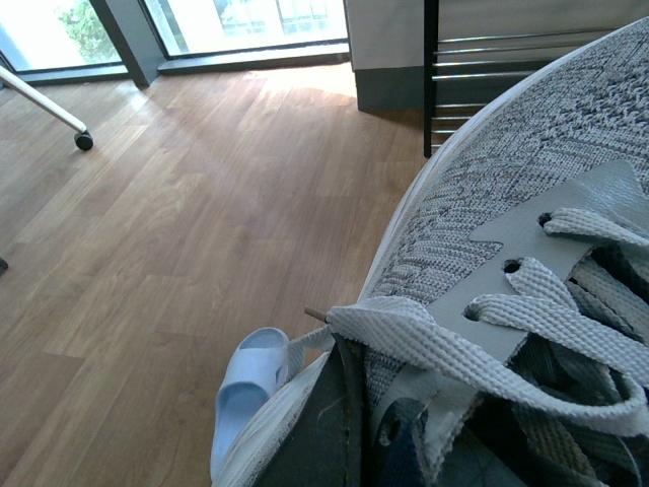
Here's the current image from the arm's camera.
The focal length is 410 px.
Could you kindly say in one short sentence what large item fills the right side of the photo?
It is a grey shoe with laces.
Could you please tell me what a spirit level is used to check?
Whether a surface is level
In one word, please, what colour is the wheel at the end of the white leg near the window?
Black
need distance the black caster at (84,140) to pixel (91,391)
approximately 93.9 centimetres
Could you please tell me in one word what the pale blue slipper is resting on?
Floor
